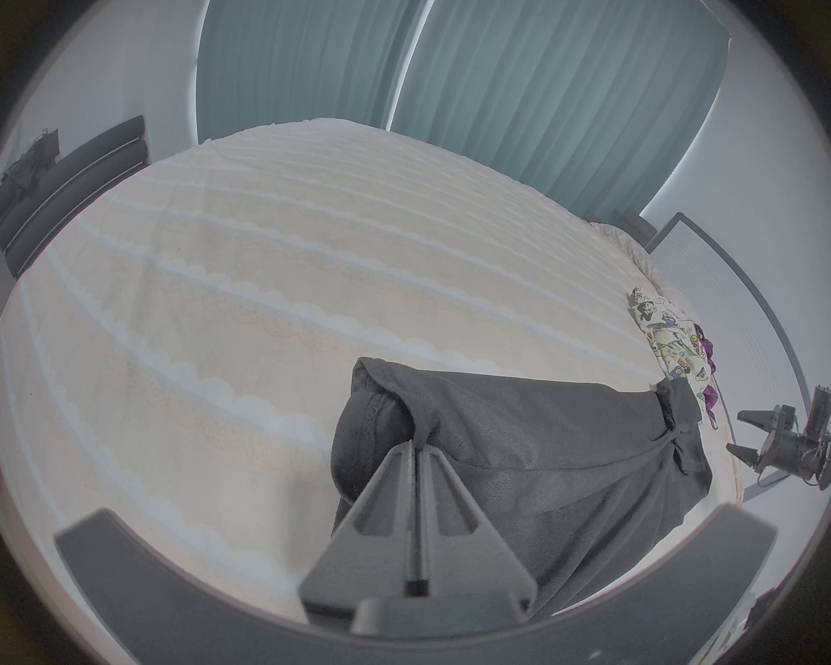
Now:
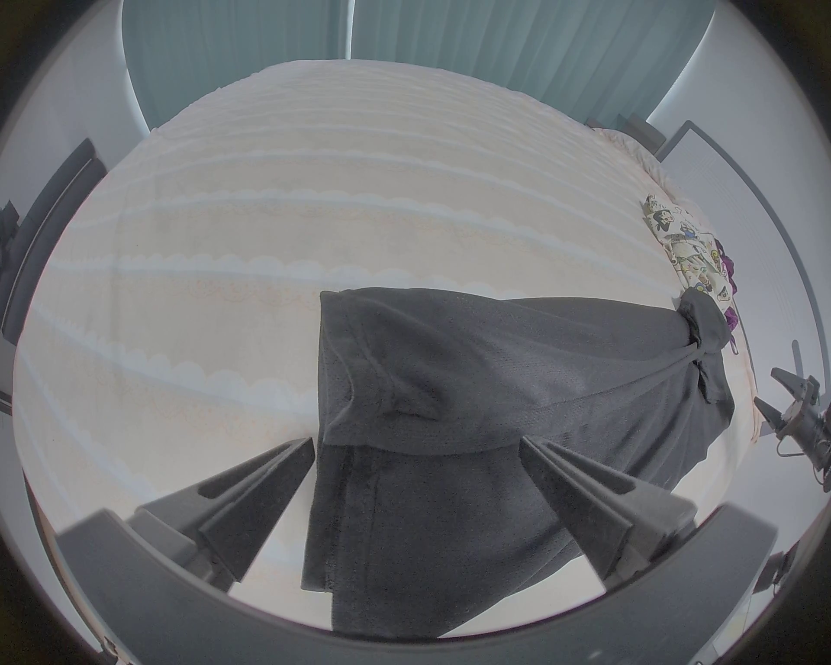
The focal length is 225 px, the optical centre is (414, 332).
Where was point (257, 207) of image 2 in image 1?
[305, 256]
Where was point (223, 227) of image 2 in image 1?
[271, 264]
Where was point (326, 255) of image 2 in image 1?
[364, 316]
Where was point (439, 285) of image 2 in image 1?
[454, 359]
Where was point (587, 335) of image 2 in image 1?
[572, 412]
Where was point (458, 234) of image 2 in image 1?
[472, 317]
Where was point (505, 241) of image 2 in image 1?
[509, 327]
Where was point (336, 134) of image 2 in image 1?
[378, 207]
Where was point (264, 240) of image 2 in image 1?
[310, 288]
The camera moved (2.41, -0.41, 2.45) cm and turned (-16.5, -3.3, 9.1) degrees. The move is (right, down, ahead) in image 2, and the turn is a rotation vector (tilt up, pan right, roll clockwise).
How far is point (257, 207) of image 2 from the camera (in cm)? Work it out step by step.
Match in image 1: (305, 256)
Lens distortion: too large to triangulate
Estimated depth: about 14.7 cm
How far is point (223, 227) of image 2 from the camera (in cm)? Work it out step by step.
Match in image 1: (271, 264)
Lens distortion: too large to triangulate
Estimated depth: about 13.5 cm
